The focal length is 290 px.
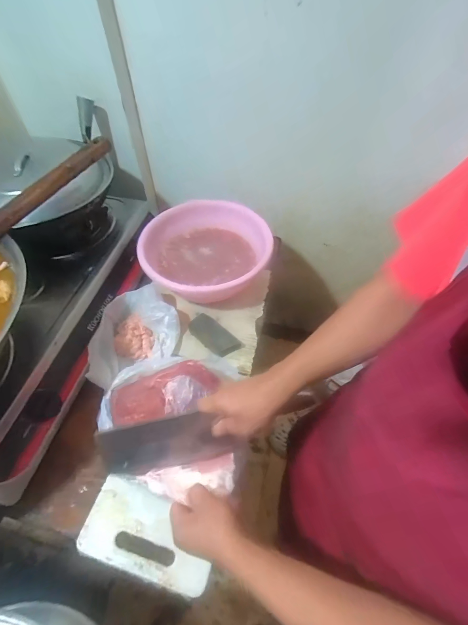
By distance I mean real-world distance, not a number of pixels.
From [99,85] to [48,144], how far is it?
202 mm

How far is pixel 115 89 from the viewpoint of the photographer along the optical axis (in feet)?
2.29

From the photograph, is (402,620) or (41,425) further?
(41,425)

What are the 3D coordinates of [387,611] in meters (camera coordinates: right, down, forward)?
(0.120, 0.233, 0.230)

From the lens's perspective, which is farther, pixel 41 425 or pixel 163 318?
pixel 163 318

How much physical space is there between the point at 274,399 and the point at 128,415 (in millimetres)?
216

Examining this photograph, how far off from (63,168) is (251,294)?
458 mm

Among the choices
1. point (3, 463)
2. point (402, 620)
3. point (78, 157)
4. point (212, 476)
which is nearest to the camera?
point (402, 620)

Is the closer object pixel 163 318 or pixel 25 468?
pixel 25 468

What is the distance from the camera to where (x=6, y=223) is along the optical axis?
496mm

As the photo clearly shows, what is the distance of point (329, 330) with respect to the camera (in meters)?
0.38

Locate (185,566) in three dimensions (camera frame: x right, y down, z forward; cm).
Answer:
(-6.8, 35.1, 40.7)

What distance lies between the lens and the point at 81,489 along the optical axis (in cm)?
48.4

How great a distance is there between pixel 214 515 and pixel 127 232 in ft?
2.12

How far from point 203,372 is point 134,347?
218 millimetres

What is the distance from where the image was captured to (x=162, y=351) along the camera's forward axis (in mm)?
623

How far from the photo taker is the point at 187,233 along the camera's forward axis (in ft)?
2.50

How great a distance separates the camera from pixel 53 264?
2.142ft

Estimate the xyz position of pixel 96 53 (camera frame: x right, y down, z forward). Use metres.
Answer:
(-0.263, -0.493, 0.559)

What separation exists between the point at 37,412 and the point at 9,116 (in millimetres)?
709

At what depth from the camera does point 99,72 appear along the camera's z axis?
62.8cm

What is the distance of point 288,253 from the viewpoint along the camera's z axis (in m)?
1.10

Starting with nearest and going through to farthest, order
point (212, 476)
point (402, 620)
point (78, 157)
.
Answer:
point (402, 620), point (212, 476), point (78, 157)
